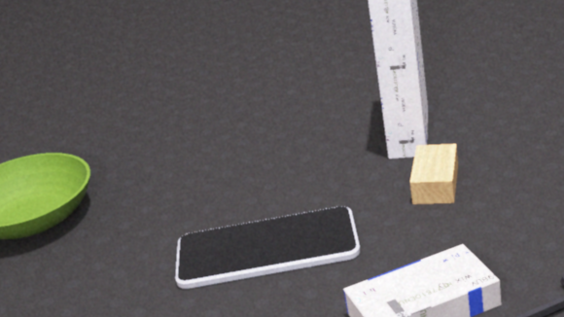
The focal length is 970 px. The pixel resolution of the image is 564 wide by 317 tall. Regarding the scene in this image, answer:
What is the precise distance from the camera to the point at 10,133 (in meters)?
1.161

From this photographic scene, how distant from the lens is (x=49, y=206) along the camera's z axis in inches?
38.84

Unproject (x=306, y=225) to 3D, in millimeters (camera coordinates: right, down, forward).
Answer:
(22, 60, 871)

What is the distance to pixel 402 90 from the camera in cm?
92.3

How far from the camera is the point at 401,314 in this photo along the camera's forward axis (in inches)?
28.12

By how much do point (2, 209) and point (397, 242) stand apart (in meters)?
0.412

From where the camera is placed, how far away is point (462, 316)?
73.2cm

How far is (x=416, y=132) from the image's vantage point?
94.4 centimetres

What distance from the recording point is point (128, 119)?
1143 millimetres

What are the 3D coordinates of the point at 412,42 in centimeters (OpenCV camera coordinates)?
(12.2, -10.8, 89.6)

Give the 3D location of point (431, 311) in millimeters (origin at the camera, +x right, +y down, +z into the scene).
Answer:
(111, 114, 719)

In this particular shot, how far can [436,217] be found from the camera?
2.824 ft

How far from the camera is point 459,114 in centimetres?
102.0
